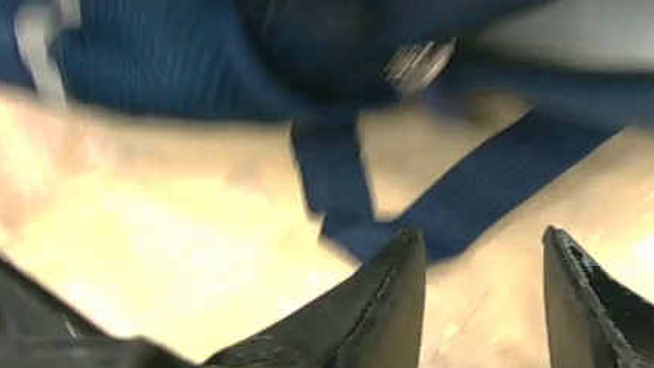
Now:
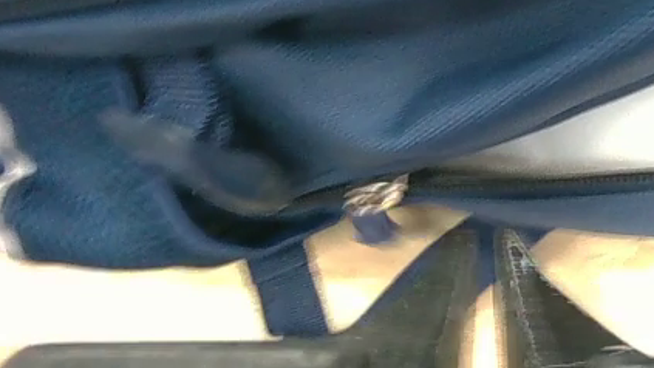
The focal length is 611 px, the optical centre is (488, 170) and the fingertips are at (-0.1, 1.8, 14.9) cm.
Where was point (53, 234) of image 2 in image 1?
[104, 73]
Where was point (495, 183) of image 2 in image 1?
[556, 73]
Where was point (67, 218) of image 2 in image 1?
[120, 55]
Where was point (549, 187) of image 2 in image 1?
[619, 80]
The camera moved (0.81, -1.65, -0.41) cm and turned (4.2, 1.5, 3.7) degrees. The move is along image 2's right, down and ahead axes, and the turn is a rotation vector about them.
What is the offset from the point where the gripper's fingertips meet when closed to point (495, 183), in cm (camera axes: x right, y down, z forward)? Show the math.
Match in image 1: (556, 73)
Lens distortion: small
Corrected for the turn = (556, 73) rotated by (-4.2, -1.5, -3.7) degrees = (534, 115)
Parallax in y = 115 − 183 = -68 px
Pixels from centre = 115 − 170 = -55 px
Depth = (focal length × move down − pixels from centre × move ahead) / parallax = (611 × (-1.65) − (-55) × (-0.41)) / (-68) = (-1008.15 − 22.55) / (-68) = -1030.7 / (-68) = 15.2 cm
Right of the camera = (x − centre x) × depth / focal length = (495 − 488) × 15.2 / 611 = 0.2 cm
Down from the camera = (y − centre y) × depth / focal length = (183 − 170) × 15.2 / 611 = 0.3 cm
From the fingertips = (right, down, depth) − fingertips = (0.2, 0.3, 15.2) − (-0.1, 1.8, 14.9) = (0.3, -1.5, 0.3) cm
Between the fingers? maybe
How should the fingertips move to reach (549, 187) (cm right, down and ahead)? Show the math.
Match in image 1: (619, 80)
Lens distortion: small
Corrected for the turn = (619, 80) rotated by (-4.2, -1.5, -3.7) degrees = (597, 118)
Parallax in y = 118 − 187 = -69 px
Pixels from centre = 118 − 170 = -52 px
Depth = (focal length × move down − pixels from centre × move ahead) / parallax = (611 × (-1.65) − (-52) × (-0.41)) / (-69) = (-1008.15 − 21.32) / (-69) = -1029.47 / (-69) = 14.9 cm
Right of the camera = (x − centre x) × depth / focal length = (549 − 488) × 14.9 / 611 = 1.5 cm
Down from the camera = (y − centre y) × depth / focal length = (187 − 170) × 14.9 / 611 = 0.4 cm
From the fingertips = (right, down, depth) − fingertips = (1.5, 0.4, 14.9) − (-0.1, 1.8, 14.9) = (1.6, -1.4, 0.0) cm
Between the fingers? maybe
